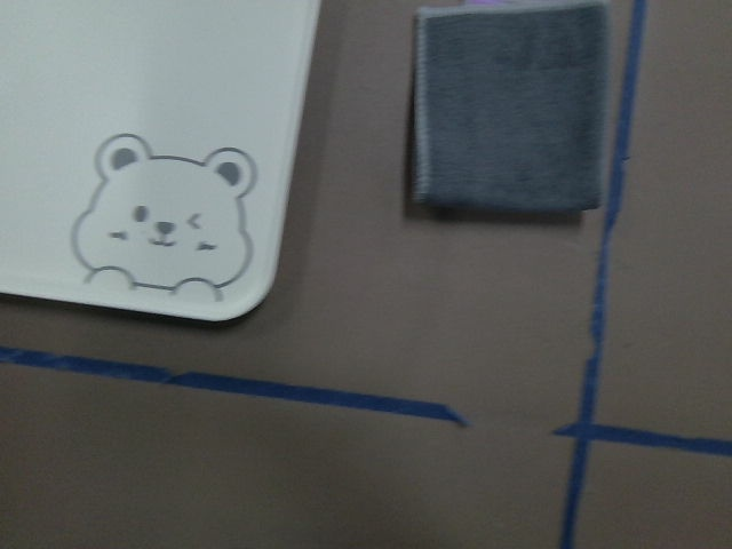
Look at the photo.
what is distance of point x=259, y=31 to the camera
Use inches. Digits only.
13.7

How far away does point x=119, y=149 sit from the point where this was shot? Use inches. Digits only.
13.4

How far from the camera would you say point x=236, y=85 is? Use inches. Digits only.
13.6

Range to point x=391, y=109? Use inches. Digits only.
13.8

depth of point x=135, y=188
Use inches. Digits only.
13.3

